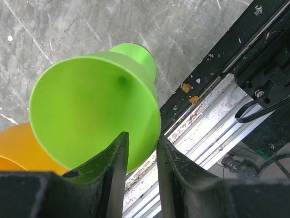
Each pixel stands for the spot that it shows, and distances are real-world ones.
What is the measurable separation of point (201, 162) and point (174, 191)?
0.921 feet

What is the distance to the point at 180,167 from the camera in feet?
0.300

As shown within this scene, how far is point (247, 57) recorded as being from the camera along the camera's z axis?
0.859ft

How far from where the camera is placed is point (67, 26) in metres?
0.263

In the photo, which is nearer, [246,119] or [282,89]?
[246,119]

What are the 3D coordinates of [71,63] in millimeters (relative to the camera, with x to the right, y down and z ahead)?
(-48, -30, 134)

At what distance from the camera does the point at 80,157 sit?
15.3 centimetres

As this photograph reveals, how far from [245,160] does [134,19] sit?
1145mm

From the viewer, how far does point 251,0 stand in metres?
0.240

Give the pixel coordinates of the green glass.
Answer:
(92, 99)

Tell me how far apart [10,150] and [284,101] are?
26.4 cm

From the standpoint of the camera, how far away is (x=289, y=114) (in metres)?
0.707

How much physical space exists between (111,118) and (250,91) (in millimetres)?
190

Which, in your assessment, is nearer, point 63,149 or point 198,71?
point 63,149

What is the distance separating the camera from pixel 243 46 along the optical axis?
0.896ft

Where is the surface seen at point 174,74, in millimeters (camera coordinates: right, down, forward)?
(40, -47, 278)

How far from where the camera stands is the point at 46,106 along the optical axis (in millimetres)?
138

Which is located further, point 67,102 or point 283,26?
point 283,26
